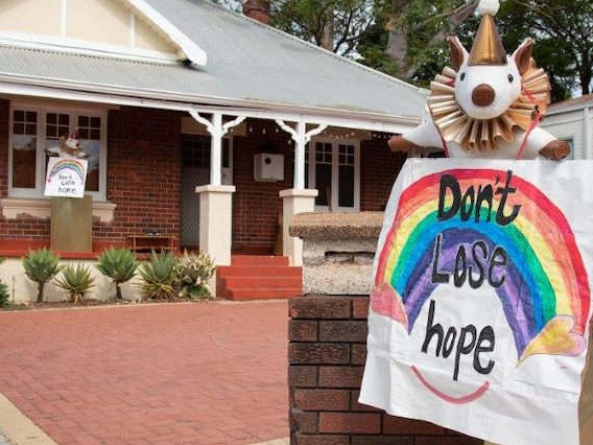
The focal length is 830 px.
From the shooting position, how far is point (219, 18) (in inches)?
803

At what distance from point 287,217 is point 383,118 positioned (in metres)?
2.53

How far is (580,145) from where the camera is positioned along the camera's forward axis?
17.4 meters

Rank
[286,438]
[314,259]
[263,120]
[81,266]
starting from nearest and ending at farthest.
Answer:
[314,259] → [286,438] → [81,266] → [263,120]

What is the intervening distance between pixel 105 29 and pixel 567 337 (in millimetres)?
13414

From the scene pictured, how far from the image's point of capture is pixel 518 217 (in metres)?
2.69

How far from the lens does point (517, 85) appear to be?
274 centimetres

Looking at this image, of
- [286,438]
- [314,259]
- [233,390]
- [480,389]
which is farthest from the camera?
[233,390]

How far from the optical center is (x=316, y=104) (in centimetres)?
1465

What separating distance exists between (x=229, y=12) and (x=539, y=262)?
19.7m

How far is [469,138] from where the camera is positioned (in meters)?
2.81

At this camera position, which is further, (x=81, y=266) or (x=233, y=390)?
(x=81, y=266)

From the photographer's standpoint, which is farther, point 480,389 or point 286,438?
point 286,438

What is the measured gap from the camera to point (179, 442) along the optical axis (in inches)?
199

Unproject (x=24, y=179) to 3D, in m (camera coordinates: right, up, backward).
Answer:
(-4.68, 0.75, -14.15)

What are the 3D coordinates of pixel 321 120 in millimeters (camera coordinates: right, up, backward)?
(436, 1812, -14724)

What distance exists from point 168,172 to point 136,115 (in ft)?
3.98

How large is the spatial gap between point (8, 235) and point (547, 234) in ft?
41.2

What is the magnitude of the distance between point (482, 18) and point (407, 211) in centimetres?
71

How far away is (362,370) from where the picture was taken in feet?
11.2

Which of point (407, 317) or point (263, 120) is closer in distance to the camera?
point (407, 317)

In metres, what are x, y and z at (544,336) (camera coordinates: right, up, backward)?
(0.76, -0.35, -2.55)

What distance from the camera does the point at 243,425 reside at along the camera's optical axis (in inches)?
215
